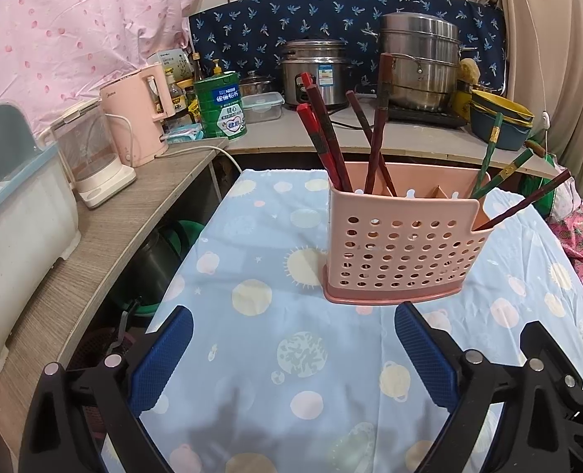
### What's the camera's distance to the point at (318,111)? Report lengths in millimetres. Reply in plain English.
The picture puts the point at (318,111) at a depth of 151 millimeters.

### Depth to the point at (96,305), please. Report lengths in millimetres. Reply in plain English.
The point at (96,305) has a depth from the camera of 262 millimeters.

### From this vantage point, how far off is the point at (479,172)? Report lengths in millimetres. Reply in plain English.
Measured from the camera, the point at (479,172) is 227 millimeters away.

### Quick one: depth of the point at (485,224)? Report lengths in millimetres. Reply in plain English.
The distance from the camera to the point at (485,224) is 218 millimeters.

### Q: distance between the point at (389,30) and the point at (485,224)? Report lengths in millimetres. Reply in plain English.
Taking depth into account, the point at (389,30) and the point at (485,224) are 697 millimeters apart.

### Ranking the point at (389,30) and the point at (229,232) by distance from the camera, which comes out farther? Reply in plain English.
Of the point at (389,30) and the point at (229,232), the more distant from the viewpoint is the point at (389,30).

